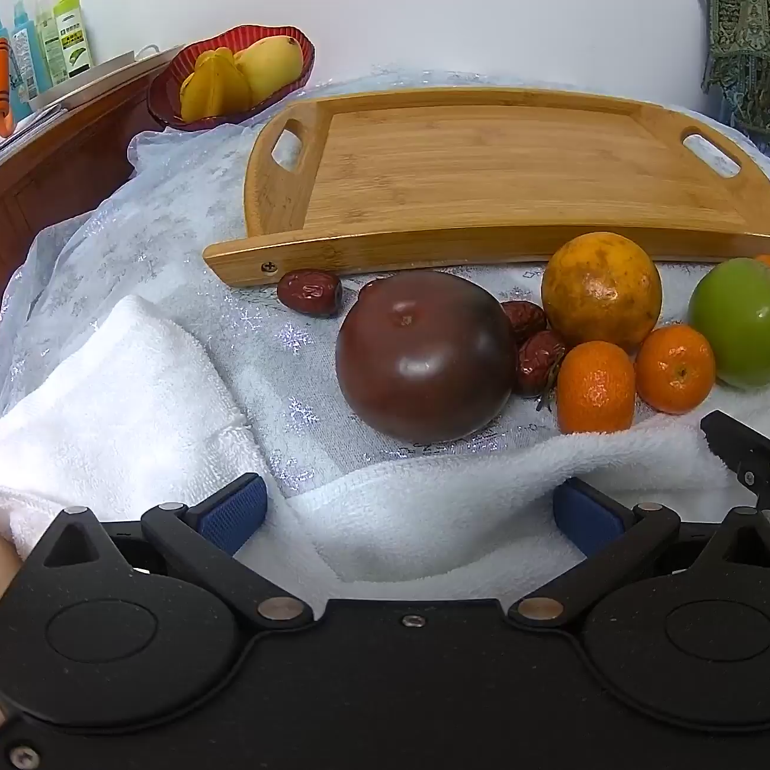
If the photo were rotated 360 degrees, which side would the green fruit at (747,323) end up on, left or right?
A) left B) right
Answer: B) right
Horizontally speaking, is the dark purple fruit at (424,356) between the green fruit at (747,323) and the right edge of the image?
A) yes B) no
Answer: B) no
